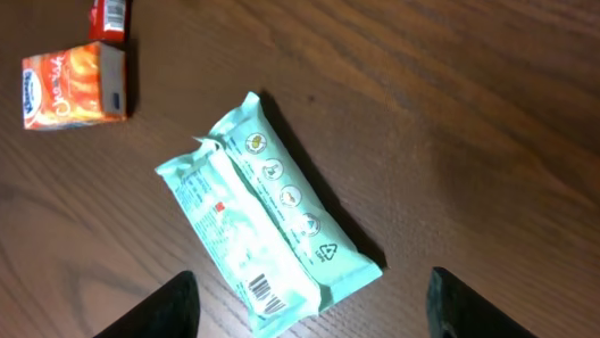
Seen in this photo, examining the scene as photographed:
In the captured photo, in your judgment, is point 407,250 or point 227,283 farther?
point 227,283

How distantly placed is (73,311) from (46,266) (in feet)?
0.140

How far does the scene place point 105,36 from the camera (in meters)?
0.277

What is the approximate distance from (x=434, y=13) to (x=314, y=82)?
3.18 inches

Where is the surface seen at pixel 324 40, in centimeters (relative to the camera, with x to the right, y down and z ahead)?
(1.6, -8.1, 23.1)

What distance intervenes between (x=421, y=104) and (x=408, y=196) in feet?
0.175

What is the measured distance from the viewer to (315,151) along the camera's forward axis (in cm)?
22.8

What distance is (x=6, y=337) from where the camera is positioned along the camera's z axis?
0.973ft

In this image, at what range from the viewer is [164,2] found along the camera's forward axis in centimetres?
27.1

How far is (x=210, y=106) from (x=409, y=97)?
0.131 metres

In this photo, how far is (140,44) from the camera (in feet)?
0.902

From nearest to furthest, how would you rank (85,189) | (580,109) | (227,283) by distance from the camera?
(580,109) < (227,283) < (85,189)

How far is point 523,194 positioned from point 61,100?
0.295m

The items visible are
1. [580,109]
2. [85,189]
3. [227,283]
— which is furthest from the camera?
[85,189]

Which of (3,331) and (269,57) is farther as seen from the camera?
(3,331)

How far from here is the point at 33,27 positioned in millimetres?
310

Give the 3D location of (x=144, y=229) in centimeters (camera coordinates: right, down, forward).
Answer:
(-11.0, 4.3, 26.3)

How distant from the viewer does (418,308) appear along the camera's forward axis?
203mm

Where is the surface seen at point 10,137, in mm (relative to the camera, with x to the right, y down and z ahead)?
(-241, -26, 310)

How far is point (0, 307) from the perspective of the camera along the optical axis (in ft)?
0.986

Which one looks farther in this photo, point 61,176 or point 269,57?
point 61,176

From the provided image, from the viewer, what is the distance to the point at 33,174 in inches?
11.79

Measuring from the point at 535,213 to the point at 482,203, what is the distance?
26 millimetres
